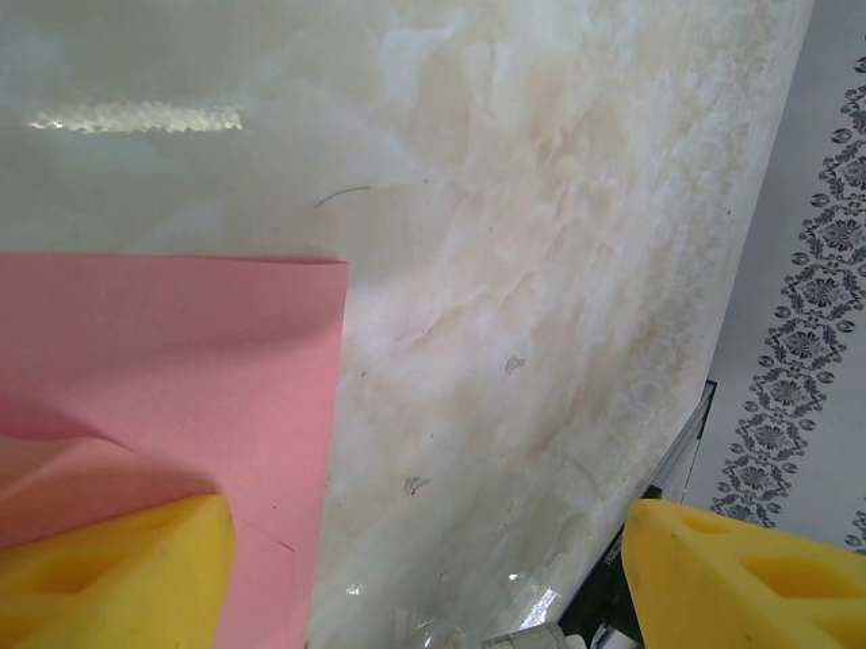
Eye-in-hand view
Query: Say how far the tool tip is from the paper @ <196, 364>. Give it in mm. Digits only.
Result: 48
